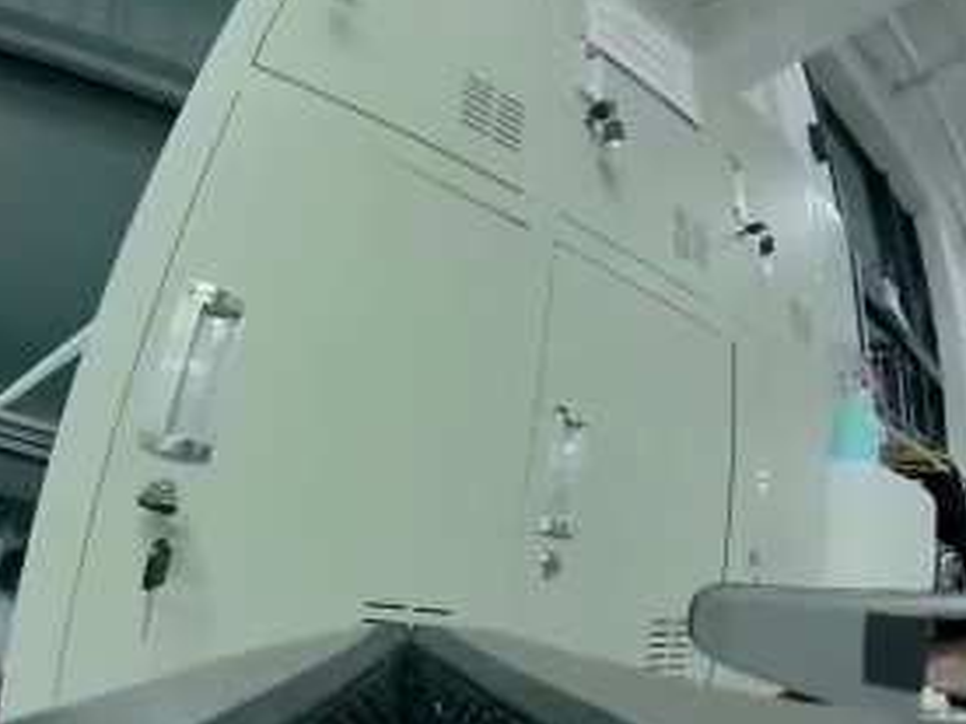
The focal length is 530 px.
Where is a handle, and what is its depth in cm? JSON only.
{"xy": [208, 323], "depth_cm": 30.8}
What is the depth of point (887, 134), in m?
3.727
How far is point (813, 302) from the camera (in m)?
0.729
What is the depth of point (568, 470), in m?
0.419
